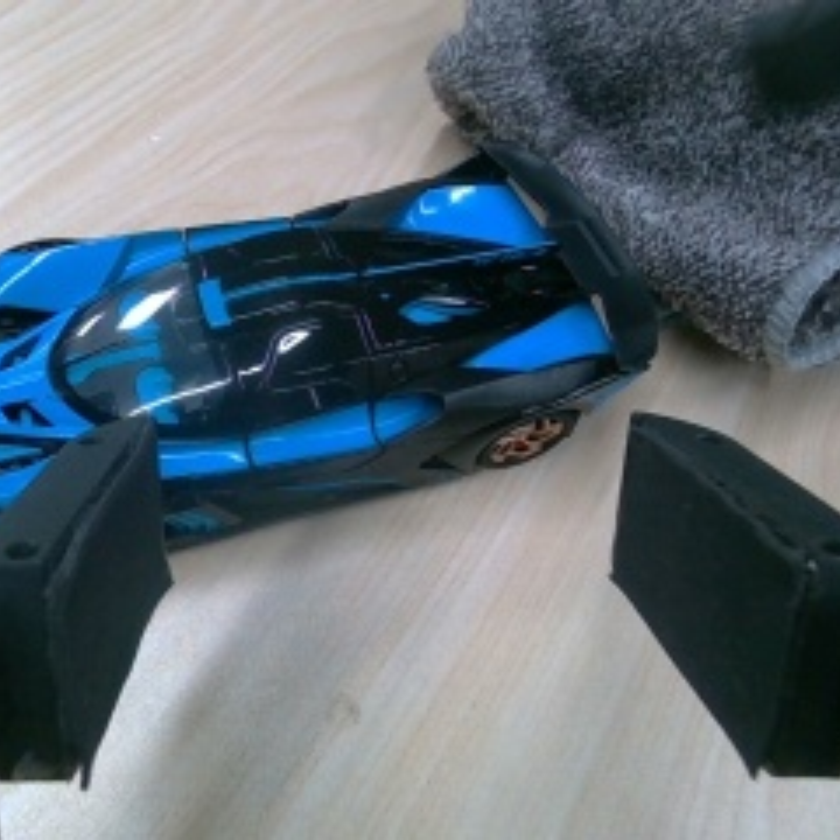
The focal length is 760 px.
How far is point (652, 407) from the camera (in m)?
0.185
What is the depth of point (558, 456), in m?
0.175
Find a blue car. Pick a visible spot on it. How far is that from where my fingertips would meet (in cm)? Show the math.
Where the fingertips would meet: pixel (384, 470), depth ≈ 11.4 cm
Blue car: pixel (365, 344), depth ≈ 14.7 cm
Ahead = object depth − fingertip depth = 14.7 − 11.4 = 3.3 cm
Right of the fingertips ≈ -0.1 cm
Down from the fingertips ≈ -2.2 cm
Total distance = √(ahead² + right² + down²) = √(3.3² + (-0.1)² + (-2.2)²) = 4.0 cm
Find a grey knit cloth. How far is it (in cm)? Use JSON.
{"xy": [799, 218], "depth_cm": 17.6}
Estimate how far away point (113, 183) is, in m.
0.206
